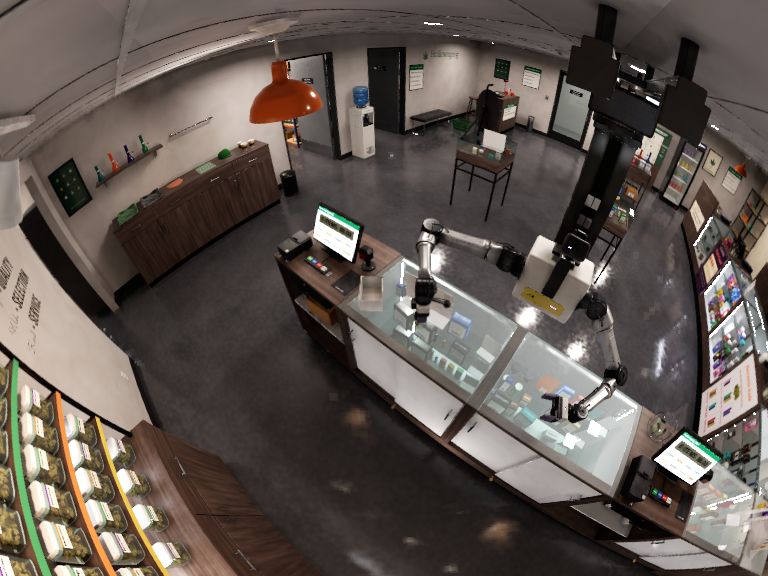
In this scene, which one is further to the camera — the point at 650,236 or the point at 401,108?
the point at 401,108

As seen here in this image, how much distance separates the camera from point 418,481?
1.772 m

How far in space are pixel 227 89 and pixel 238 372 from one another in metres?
3.470

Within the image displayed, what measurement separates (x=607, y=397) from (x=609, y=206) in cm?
82.7

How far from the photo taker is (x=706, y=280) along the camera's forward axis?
248.6 centimetres

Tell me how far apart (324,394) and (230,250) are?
238.4 centimetres

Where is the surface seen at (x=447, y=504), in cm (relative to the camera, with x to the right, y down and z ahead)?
(44.8, 152.6, 164.1)

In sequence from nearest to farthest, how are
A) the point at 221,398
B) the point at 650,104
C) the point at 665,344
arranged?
the point at 650,104, the point at 221,398, the point at 665,344

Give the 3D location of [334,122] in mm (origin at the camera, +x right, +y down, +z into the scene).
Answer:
(-872, -2917, 4555)

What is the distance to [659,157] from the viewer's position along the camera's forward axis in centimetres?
435.0

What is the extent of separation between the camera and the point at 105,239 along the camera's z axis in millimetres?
2501

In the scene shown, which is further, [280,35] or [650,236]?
[650,236]

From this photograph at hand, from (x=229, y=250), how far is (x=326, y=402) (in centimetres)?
246.4

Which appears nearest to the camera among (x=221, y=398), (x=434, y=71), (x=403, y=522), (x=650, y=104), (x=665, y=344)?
(x=650, y=104)

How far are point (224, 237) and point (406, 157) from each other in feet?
11.534

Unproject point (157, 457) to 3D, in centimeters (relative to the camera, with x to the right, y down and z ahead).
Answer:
(-110.6, 82.7, 95.7)

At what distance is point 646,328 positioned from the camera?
249.8 centimetres

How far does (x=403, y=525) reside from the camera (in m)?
1.553

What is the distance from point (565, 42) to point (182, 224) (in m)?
4.072

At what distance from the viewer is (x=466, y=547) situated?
1406 mm

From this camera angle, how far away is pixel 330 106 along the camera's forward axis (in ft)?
14.305

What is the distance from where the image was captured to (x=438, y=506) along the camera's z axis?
1.636m

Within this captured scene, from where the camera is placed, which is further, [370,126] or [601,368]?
[370,126]
